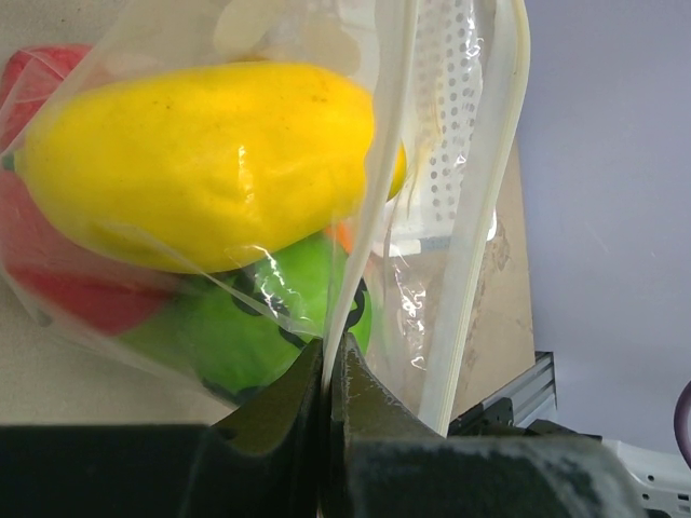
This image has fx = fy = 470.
Of the yellow mango-shaped fruit at (x=188, y=167) and the green fruit at (x=209, y=337), the one sitting further away is the green fruit.
A gripper closing on the yellow mango-shaped fruit at (x=188, y=167) needs an opening of about 6 centimeters.
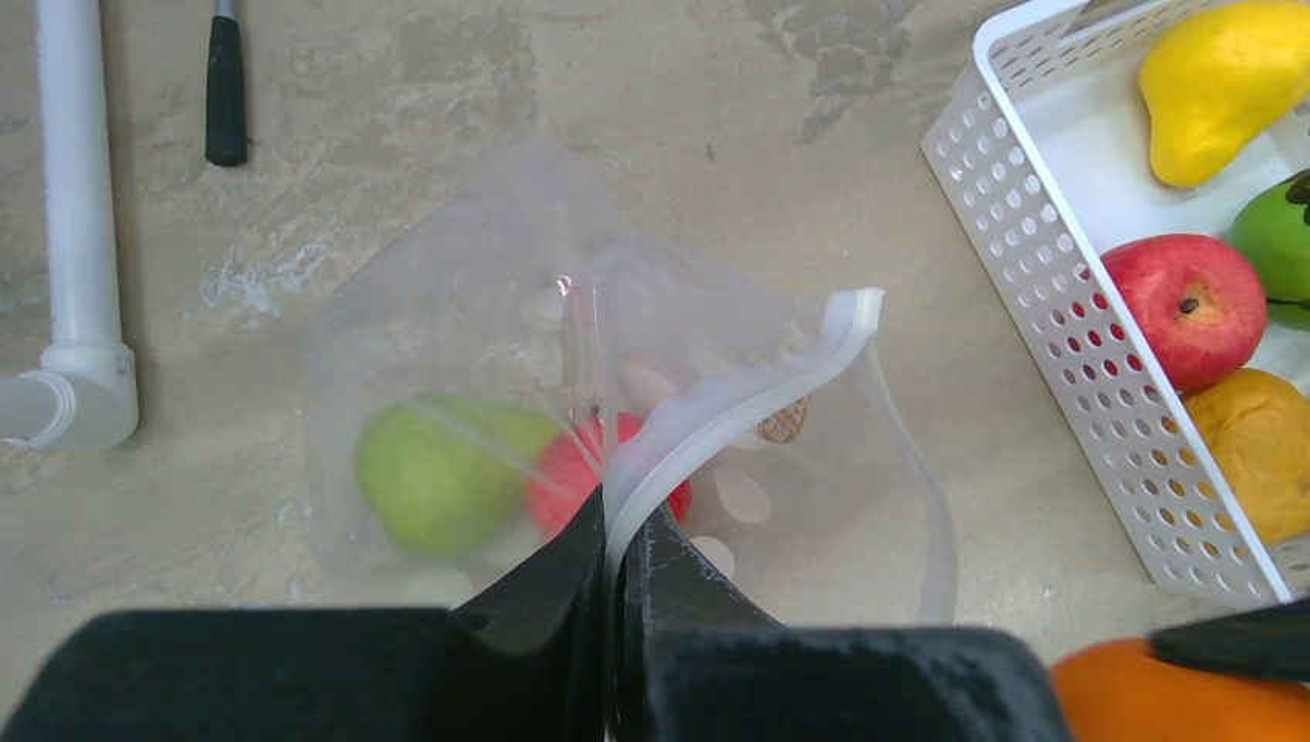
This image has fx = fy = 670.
A gripper closing on the green pear at (x=448, y=449) needs an opening of about 7 centimeters.
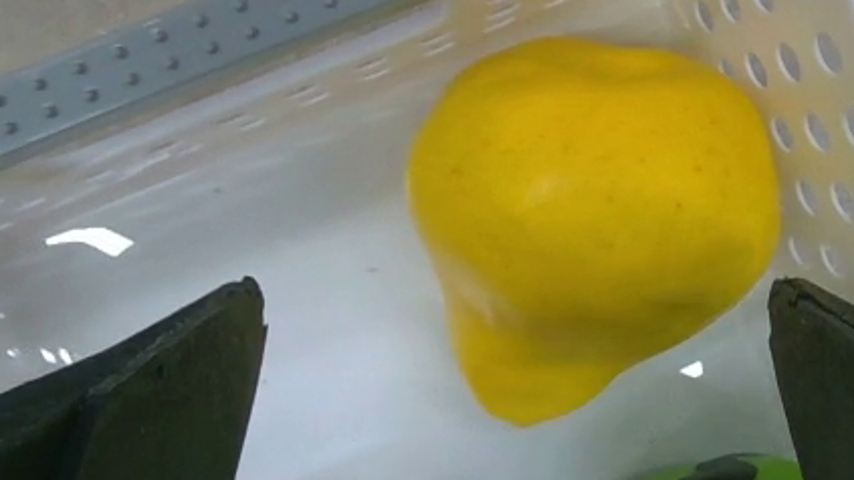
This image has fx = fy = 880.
A gripper closing on the yellow fruit at (x=590, y=156) needs an opening of about 7 centimeters.
